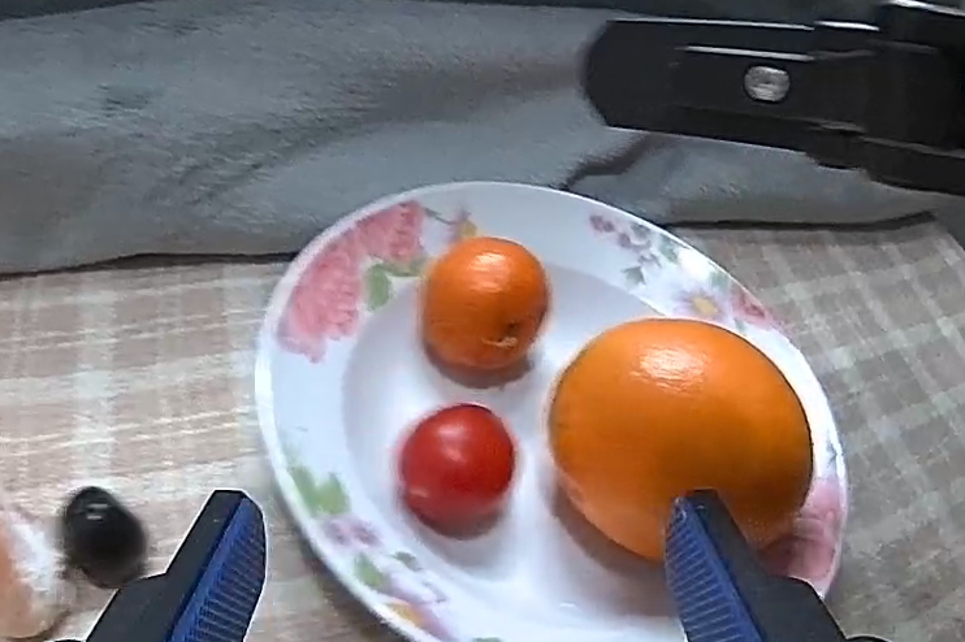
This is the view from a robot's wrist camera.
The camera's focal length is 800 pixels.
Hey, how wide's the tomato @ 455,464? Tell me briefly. Probably around 3.0 cm.
